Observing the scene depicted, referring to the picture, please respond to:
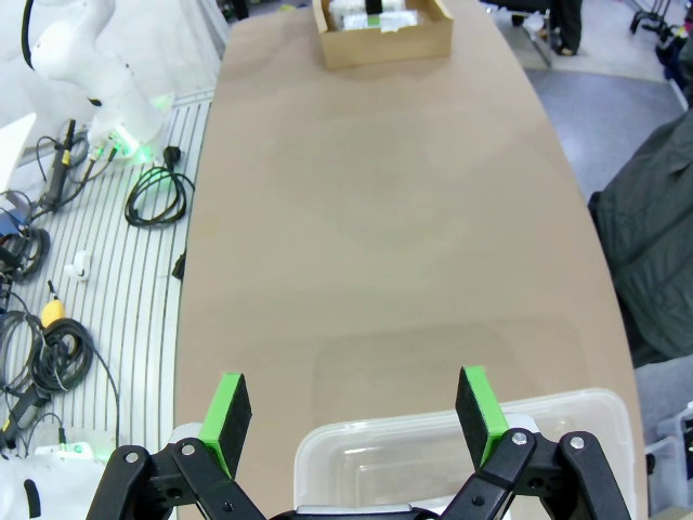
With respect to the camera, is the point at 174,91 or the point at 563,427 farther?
the point at 174,91

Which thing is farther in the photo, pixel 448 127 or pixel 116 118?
pixel 116 118

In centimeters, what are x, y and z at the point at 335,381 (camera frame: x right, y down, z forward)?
(-1.4, 13.5, 45.4)

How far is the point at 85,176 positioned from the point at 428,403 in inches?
33.84

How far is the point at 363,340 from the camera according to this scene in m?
0.47

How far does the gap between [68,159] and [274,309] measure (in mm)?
765

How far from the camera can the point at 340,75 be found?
2.201 feet

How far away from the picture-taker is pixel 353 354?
465 millimetres

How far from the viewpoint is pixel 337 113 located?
0.63m

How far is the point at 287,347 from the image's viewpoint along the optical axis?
47.6 centimetres

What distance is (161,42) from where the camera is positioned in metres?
1.56

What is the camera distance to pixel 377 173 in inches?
22.38

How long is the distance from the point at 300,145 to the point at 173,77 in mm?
1638

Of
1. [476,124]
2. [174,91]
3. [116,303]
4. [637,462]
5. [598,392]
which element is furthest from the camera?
[174,91]

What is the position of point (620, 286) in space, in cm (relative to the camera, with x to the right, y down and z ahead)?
(45.4, 3.2, 54.7)

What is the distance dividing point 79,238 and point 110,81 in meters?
0.36

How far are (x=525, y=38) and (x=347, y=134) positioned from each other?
7.291 ft

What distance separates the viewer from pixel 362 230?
533mm

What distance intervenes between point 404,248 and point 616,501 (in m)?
0.46

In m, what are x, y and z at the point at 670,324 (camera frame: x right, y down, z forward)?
(0.507, 0.089, 0.466)

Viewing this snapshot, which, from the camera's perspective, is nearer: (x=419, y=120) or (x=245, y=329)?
(x=245, y=329)

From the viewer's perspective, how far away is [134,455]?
85mm

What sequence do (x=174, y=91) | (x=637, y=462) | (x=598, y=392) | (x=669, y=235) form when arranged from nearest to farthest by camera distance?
(x=598, y=392), (x=637, y=462), (x=669, y=235), (x=174, y=91)
